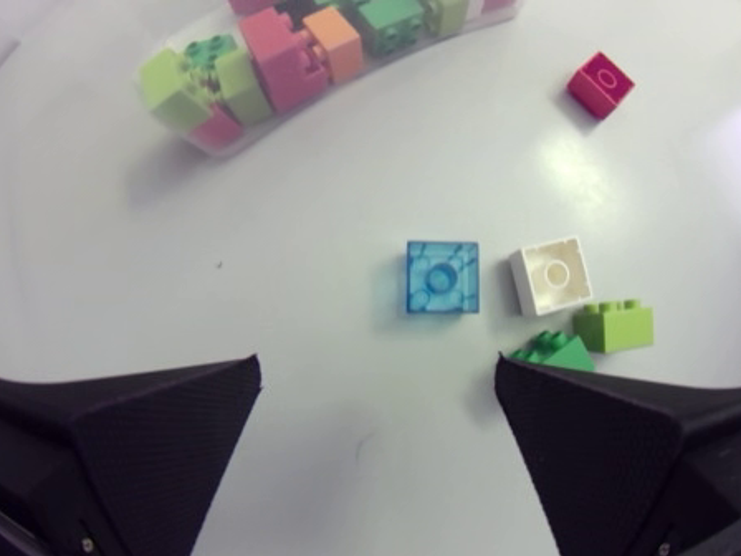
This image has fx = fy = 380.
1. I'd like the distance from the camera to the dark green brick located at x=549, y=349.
Roughly 152mm
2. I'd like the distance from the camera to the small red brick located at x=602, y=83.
Roughly 172mm
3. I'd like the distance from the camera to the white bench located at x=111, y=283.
Roughly 188mm
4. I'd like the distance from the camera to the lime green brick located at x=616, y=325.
Roughly 145mm
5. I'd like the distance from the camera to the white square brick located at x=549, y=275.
Roughly 160mm
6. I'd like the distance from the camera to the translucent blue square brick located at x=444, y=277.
Roughly 160mm
